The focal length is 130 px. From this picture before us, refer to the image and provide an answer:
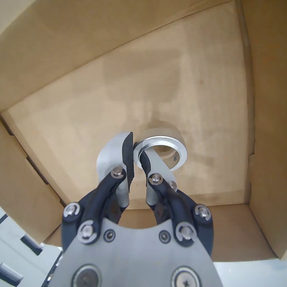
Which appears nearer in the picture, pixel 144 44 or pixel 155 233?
pixel 155 233

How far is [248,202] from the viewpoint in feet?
0.510

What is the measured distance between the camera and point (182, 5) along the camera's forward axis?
0.082m

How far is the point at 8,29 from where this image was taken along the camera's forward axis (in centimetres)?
6.1

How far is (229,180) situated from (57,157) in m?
0.226

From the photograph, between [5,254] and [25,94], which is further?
[5,254]

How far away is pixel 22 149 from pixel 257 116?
0.294m

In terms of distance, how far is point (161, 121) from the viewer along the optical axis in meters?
0.133

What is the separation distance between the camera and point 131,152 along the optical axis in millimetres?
118

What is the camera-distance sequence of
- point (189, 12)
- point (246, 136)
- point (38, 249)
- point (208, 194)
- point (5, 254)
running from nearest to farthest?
1. point (189, 12)
2. point (246, 136)
3. point (208, 194)
4. point (5, 254)
5. point (38, 249)

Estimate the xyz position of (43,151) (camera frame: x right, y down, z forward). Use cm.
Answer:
(-14.9, 1.2, 18.1)

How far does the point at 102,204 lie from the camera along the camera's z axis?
70 millimetres

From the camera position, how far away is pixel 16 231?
45.5cm

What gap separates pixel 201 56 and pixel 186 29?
0.023 metres

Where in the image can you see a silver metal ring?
[162, 151]

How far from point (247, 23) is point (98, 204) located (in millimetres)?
155

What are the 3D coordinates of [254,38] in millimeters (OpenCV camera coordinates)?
(77, -72, 84)

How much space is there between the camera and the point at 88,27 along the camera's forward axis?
80 millimetres
